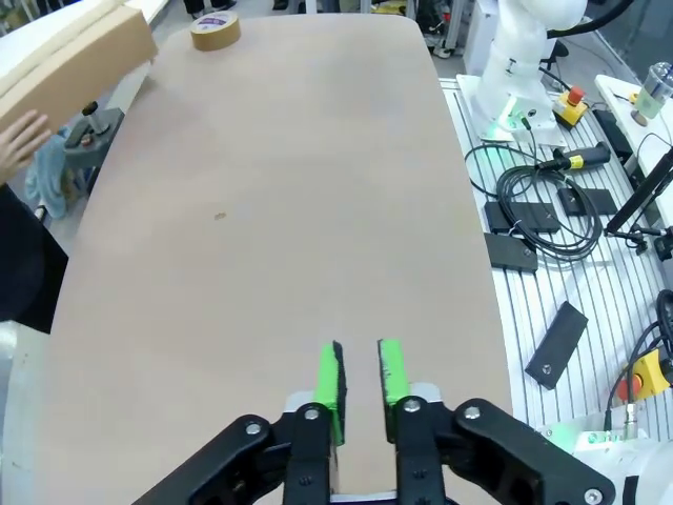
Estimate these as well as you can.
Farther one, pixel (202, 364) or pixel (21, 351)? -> pixel (21, 351)
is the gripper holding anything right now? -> no, it's empty
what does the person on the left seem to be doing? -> they seem to be handling a long brown box next to the table.
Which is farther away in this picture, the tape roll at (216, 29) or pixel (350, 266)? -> tape roll at (216, 29)
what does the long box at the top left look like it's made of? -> it looks like it's made of cardboard.
